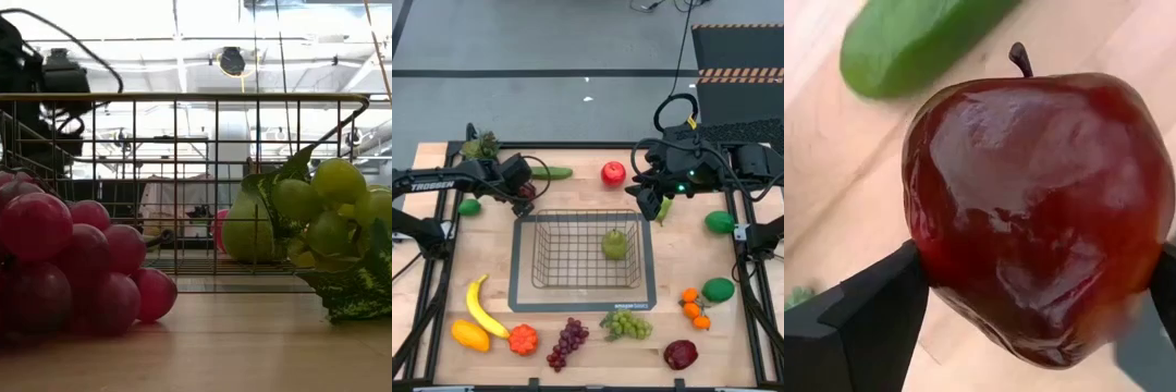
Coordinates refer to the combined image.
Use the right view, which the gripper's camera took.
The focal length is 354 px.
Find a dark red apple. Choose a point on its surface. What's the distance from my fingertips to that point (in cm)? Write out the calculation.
Where the fingertips would meet: at (1038, 260), depth: about 11.0 cm
Dark red apple: at (1038, 212), depth: about 8.2 cm
Ahead = object depth - fingertip depth = 8.2 - 11.0 = -2.8 cm
Right of the fingertips: about -0.2 cm
Down from the fingertips: about -1.6 cm
Total distance = sqrt(ahead^2 + right^2 + down^2) = sqrt((-2.8)^2 + (-0.2)^2 + (-1.6)^2) = 3.2 cm
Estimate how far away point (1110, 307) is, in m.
0.088
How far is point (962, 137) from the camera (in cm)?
8.6
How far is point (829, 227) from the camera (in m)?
0.170
